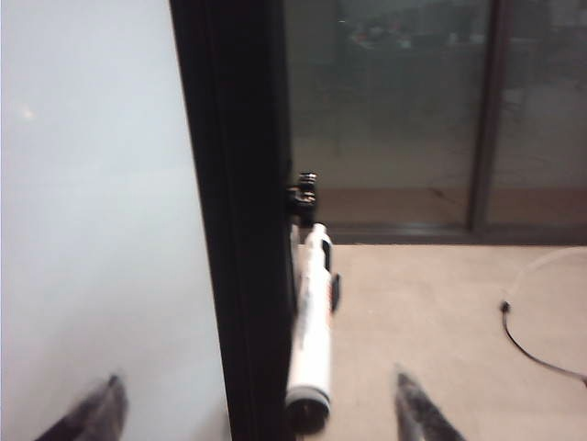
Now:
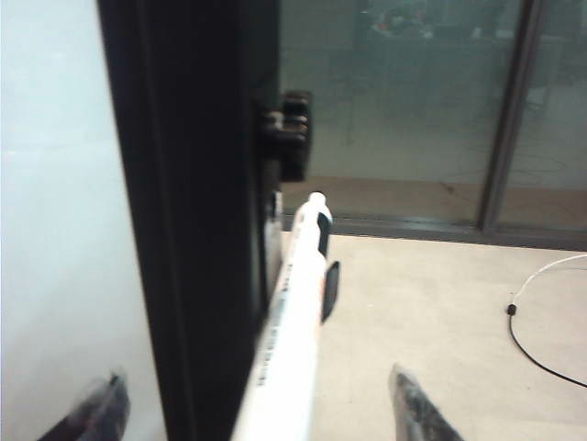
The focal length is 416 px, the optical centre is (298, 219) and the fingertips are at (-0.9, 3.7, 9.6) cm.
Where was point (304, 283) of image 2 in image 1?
[318, 290]
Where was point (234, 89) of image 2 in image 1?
[274, 183]
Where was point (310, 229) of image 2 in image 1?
[318, 252]
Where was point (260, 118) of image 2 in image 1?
[286, 193]
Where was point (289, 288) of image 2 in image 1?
[309, 293]
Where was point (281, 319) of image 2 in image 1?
[307, 313]
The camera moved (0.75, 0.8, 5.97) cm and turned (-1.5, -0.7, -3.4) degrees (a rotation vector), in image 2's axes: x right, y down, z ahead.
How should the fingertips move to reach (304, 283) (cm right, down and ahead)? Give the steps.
In image 1: (318, 290)
Lens distortion: small
With the camera's turn undone = (318, 290) rotated by (1.5, 0.7, 3.4) degrees = (319, 280)
Disparity in x = 319 - 304 = 15 px
Pixels from centre = 319 - 298 = 21 px
Depth = (focal length · move right - pixels from centre · move ahead) / disparity = (416 · 0.75 - 21 · 5.97) / 15 = (312 - 125.37) / 15 = 186.63 / 15 = 12.4 cm
Right of the camera = (x - centre x) · depth / focal length = (304 - 298) · 12.4 / 416 = 0.2 cm
Down from the camera = (y - centre y) · depth / focal length = (283 - 219) · 12.4 / 416 = 1.9 cm
From the fingertips = (right, down, depth) - fingertips = (0.2, 1.9, 12.4) - (-0.9, 3.7, 9.6) = (1.1, -1.8, 2.8) cm
Is that point where the fingertips would close? no
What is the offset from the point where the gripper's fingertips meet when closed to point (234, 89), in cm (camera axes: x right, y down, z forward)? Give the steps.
In image 1: (274, 183)
Lens distortion: small
With the camera's turn undone = (274, 183) rotated by (1.5, 0.7, 3.4) degrees = (282, 171)
Disparity in y = 171 - 89 = 82 px
Pixels from centre = 171 - 219 = -48 px
Depth = (focal length · move down - pixels from centre · move ahead) / disparity = (416 · 0.8 - (-48) · 5.97) / 82 = (332.8 - (-286.56)) / 82 = 619.36 / 82 = 7.6 cm
Right of the camera = (x - centre x) · depth / focal length = (234 - 298) · 7.6 / 416 = -1.2 cm
Down from the camera = (y - centre y) · depth / focal length = (89 - 219) · 7.6 / 416 = -2.4 cm
From the fingertips = (right, down, depth) - fingertips = (-1.2, -2.4, 7.6) - (-0.9, 3.7, 9.6) = (-0.3, -6.1, -2.0) cm
Is that point where the fingertips would close? no
